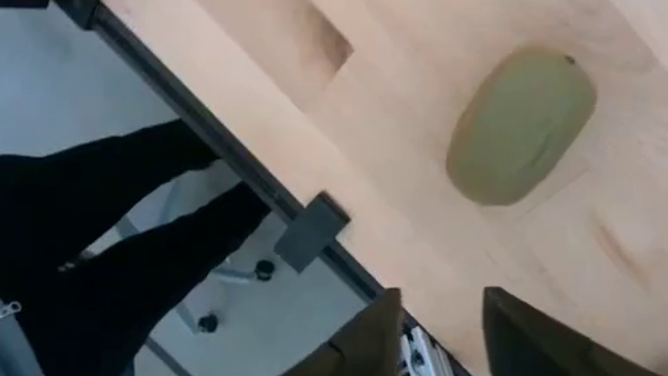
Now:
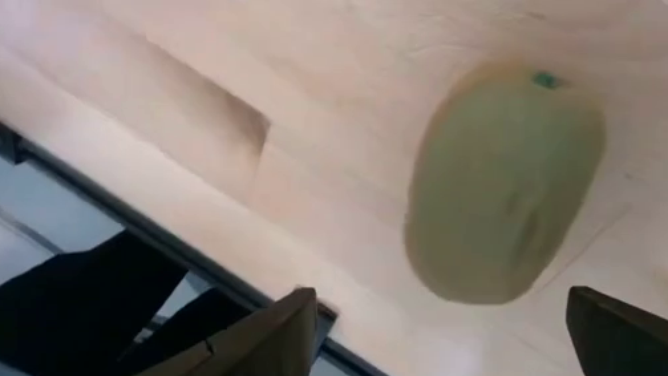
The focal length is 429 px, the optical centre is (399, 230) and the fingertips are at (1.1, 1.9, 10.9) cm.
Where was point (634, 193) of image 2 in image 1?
[596, 157]
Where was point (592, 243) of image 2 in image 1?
[562, 189]
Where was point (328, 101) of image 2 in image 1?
[405, 46]
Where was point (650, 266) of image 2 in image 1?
[593, 210]
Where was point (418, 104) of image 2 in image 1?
[473, 64]
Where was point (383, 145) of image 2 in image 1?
[436, 89]
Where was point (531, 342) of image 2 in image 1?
[495, 257]
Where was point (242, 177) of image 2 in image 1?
[311, 90]
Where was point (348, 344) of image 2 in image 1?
[350, 248]
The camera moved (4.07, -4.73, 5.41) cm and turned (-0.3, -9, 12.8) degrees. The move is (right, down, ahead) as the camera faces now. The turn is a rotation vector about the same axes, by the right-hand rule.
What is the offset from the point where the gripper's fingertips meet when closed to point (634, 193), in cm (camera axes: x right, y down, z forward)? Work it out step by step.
Same point in image 1: (596, 157)
Lens distortion: small
Corrected for the turn = (596, 157) rotated by (0.3, 9, -12.8) degrees = (660, 95)
Shift in y = 95 - 193 = -98 px
Pixels from centre = 95 - 230 = -135 px
Depth = (focal length · move down - pixels from centre · move ahead) / shift = (429 · (-4.73) - (-135) · 5.41) / (-98) = (-2029.17 - (-730.35)) / (-98) = -1298.82 / (-98) = 13.3 cm
Right of the camera = (x - centre x) · depth / focal length = (634 - 399) · 13.3 / 429 = 7.3 cm
Down from the camera = (y - centre y) · depth / focal length = (193 - 230) · 13.3 / 429 = -1.1 cm
Offset = (right, down, depth) - fingertips = (7.3, -1.1, 13.3) - (1.1, 1.9, 10.9) = (6.2, -3.0, 2.4) cm
Would closing now pinch that exact spot? no
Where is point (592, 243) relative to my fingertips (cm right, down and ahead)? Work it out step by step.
Same point in image 1: (562, 189)
Lens distortion: small
Corrected for the turn = (562, 189) rotated by (0.3, 9, -12.8) degrees = (629, 138)
Shift in y = 138 - 243 = -105 px
Pixels from centre = 138 - 230 = -92 px
Depth = (focal length · move down - pixels from centre · move ahead) / shift = (429 · (-4.73) - (-92) · 5.41) / (-105) = (-2029.17 - (-497.72)) / (-105) = -1531.45 / (-105) = 14.6 cm
Right of the camera = (x - centre x) · depth / focal length = (592 - 399) · 14.6 / 429 = 6.6 cm
Down from the camera = (y - centre y) · depth / focal length = (243 - 230) · 14.6 / 429 = 0.4 cm
Offset = (right, down, depth) - fingertips = (6.6, 0.4, 14.6) - (1.1, 1.9, 10.9) = (5.5, -1.5, 3.7) cm
Would closing now pinch that exact spot? no
